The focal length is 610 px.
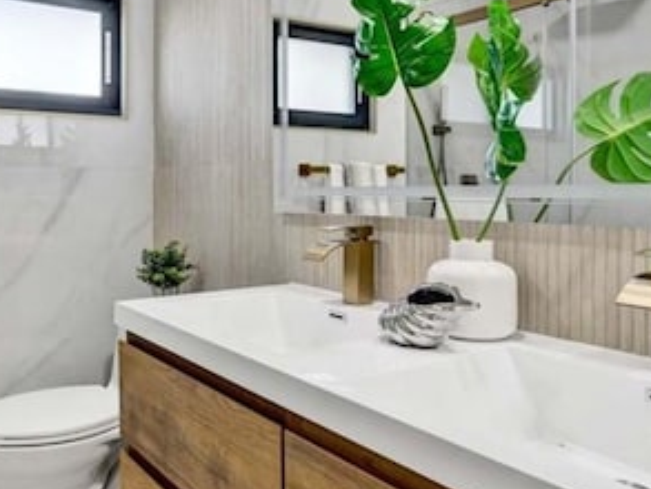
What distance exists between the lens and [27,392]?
196 cm

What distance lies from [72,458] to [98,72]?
134 centimetres

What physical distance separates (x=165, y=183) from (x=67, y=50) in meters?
0.61

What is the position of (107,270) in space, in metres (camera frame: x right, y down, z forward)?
(-0.80, 0.10, 2.15)

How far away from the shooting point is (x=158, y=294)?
2063 mm

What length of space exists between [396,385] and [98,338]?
5.08ft

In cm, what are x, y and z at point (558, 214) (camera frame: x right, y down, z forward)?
(37, -6, 114)

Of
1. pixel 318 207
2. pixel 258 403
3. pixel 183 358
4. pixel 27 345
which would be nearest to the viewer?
pixel 258 403

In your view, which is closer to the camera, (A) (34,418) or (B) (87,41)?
(A) (34,418)

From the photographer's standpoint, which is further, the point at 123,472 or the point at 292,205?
the point at 292,205

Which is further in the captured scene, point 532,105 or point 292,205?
point 292,205

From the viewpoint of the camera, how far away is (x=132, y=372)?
4.13 ft

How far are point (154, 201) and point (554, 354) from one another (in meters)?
1.59

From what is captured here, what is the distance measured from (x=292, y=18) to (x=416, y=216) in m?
0.64

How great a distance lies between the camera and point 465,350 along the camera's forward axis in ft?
3.46

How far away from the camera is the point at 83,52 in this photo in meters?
2.08

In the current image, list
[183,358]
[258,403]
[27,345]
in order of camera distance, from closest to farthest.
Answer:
1. [258,403]
2. [183,358]
3. [27,345]

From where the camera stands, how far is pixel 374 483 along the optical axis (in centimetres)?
76

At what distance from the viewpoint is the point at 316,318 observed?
1398 millimetres

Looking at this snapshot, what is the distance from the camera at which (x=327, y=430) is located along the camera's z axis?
0.82m

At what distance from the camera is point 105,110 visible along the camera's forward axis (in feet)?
6.96

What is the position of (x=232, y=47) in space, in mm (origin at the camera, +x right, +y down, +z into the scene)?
(-282, -586, 1775)

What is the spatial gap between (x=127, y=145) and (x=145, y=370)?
119 cm
